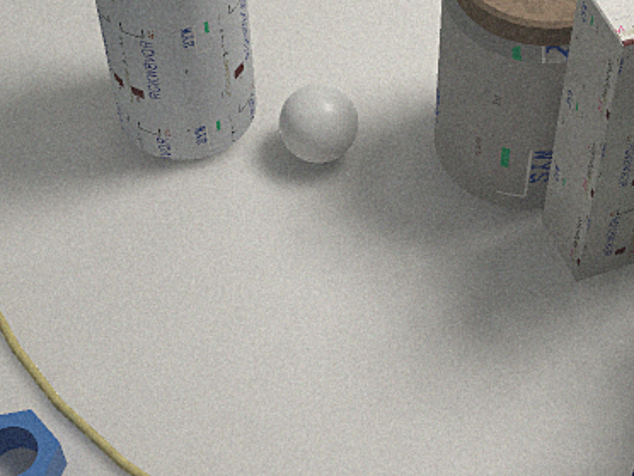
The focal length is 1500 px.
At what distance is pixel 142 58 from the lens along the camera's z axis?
0.701 m

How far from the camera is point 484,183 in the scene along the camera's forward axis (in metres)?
0.729

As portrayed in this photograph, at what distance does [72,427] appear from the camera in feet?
2.226

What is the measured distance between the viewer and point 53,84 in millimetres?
800

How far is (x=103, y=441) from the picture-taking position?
66.9 centimetres
